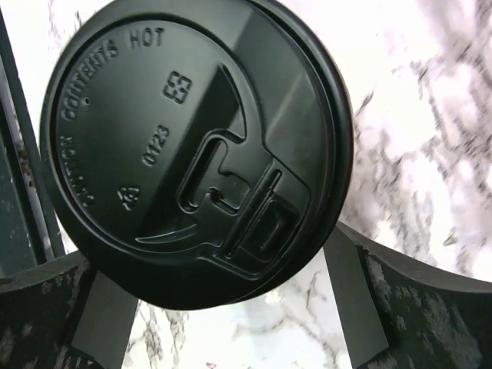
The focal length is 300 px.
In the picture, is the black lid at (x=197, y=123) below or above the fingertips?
Above
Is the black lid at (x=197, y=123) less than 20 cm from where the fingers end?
Yes
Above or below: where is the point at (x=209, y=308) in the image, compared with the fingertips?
Below
